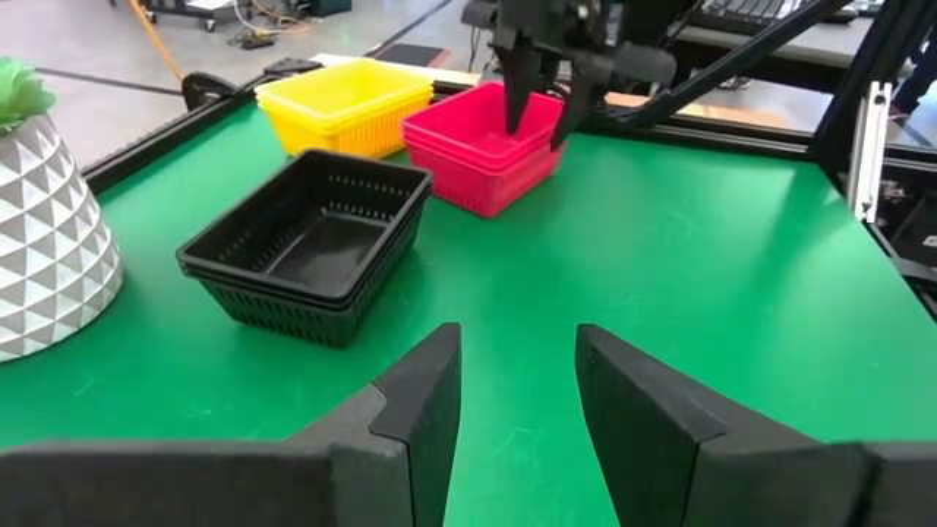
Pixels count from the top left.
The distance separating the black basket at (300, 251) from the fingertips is 31 centimetres.
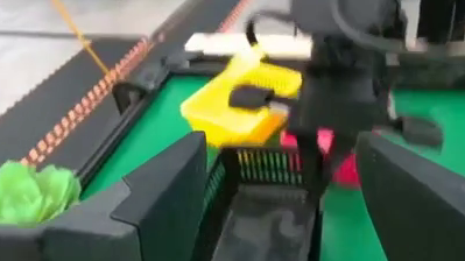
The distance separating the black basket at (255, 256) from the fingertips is 32 centimetres.
